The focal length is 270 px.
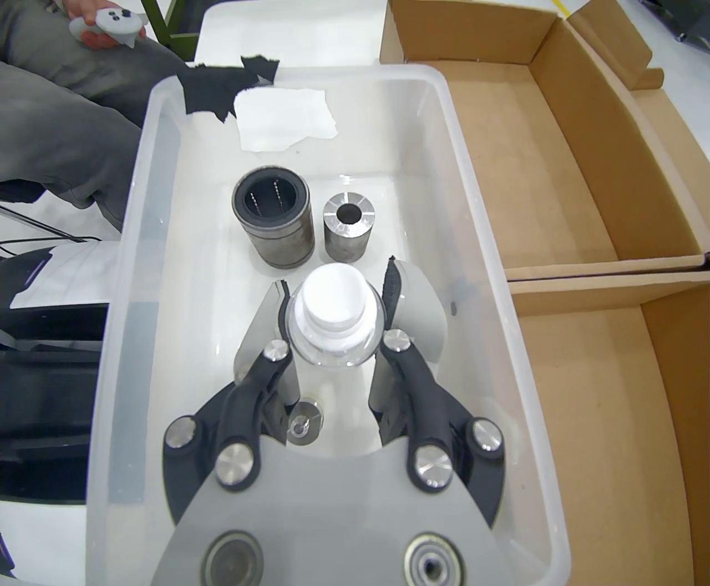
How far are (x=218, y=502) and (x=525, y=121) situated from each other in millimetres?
414

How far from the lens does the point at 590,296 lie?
0.596ft

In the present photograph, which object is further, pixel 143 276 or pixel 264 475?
pixel 143 276

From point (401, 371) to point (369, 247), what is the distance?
0.174 metres

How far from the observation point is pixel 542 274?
167mm

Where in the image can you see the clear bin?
(477, 234)

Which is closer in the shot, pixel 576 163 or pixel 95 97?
pixel 576 163

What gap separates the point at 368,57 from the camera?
0.327 meters

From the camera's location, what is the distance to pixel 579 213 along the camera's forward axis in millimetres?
260

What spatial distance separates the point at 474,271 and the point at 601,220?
0.232 m

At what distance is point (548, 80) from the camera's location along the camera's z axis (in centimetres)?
30.2

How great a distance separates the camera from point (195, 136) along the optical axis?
204mm

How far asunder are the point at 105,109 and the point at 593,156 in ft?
2.231

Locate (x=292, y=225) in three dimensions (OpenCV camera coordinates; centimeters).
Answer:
(-3.5, -3.7, 17.3)

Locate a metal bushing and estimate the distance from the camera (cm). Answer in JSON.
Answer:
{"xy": [349, 227], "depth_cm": 19.1}

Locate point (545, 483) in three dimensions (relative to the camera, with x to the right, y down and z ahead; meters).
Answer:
(0.085, 0.086, 0.103)

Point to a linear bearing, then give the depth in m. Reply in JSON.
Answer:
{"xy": [274, 222], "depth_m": 0.171}

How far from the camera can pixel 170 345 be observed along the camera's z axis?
20.4cm

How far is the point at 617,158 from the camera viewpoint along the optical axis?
9.37 inches

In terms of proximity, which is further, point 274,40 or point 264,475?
point 274,40
